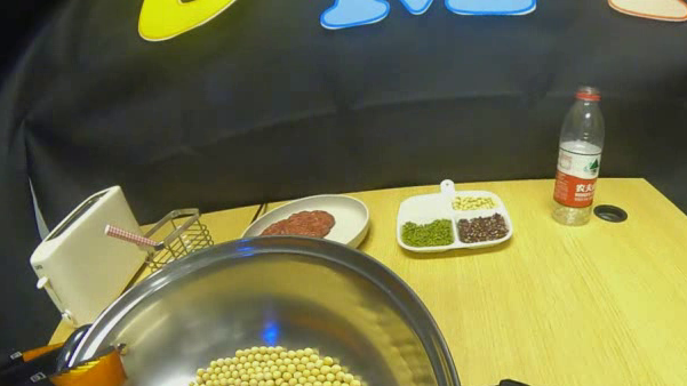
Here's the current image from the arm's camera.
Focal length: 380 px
* **the divided dish at (454,220) or the table at (676,344) farther away:** divided dish
* **depth of the bottle at (577,161) (metres):** 0.42
* **dist the plate at (310,220) to the bottle at (577,161) (metres):** 0.41
* **3D distance between the table at (676,344) and the divided dish at (454,220) (metres):** 0.36
* **the point at (404,259) depth value (metres):** 0.48
